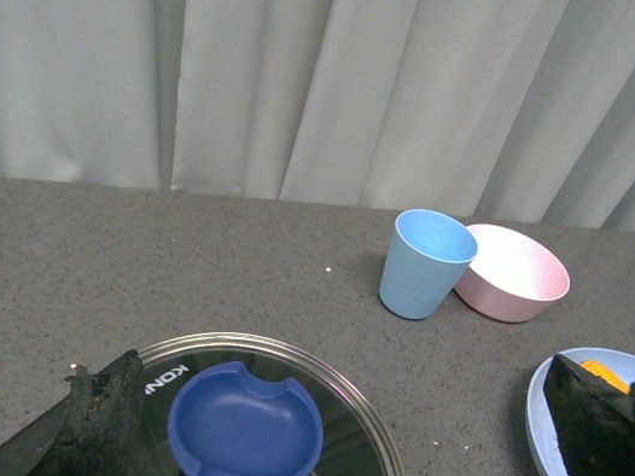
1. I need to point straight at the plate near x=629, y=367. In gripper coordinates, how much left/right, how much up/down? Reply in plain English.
The alignment correction needed for the plate near x=629, y=367 in the end effector's frame is 28 cm right and 21 cm down.
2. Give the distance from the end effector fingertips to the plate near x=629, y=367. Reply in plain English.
From the fingertips, the distance to the plate near x=629, y=367 comes to 43 cm.
